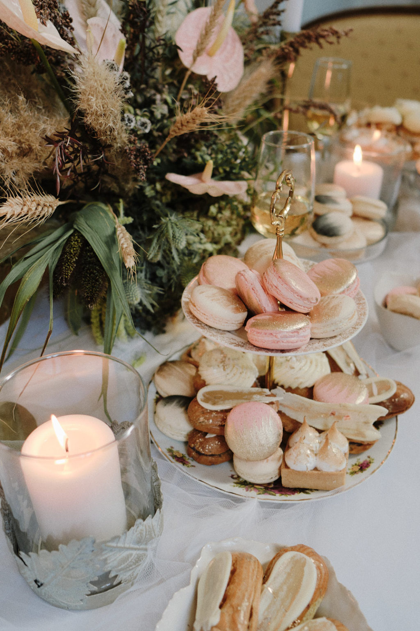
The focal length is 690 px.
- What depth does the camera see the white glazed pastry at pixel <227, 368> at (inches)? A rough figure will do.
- 24 in
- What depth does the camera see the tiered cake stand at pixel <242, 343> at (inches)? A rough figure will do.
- 20 in
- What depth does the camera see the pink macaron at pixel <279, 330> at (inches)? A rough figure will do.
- 20 in
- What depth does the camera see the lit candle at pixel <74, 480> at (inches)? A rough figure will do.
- 17 in
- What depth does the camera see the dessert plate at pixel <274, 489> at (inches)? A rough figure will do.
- 22 in
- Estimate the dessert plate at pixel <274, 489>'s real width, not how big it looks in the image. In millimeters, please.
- 173 mm
